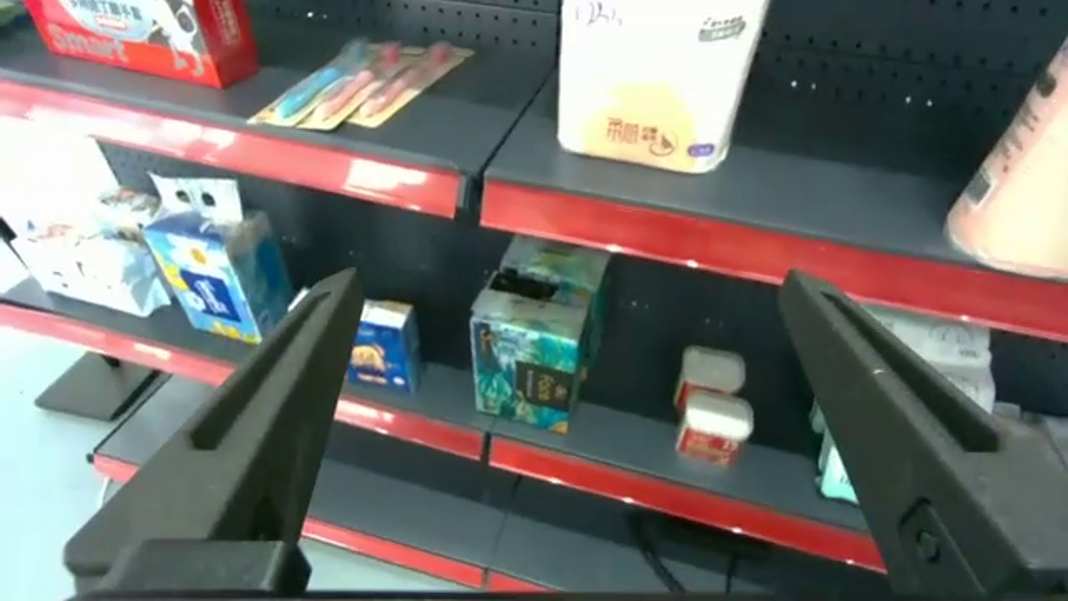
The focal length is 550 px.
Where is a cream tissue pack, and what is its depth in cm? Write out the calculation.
Position in the image: (654, 55)
Opposite edges: (559, 82), (742, 87)
Apparent span = √((742 - 559)² + (87 - 82)²) = 183 px
Actual span ≈ 15.4 cm
Depth = focal length × actual span / apparent span = 550 × 15.4 / 183 = 46.3 cm
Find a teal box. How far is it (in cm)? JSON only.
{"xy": [217, 257], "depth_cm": 70.0}
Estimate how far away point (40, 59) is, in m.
0.594
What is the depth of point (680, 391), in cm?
76.5
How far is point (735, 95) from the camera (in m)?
0.453
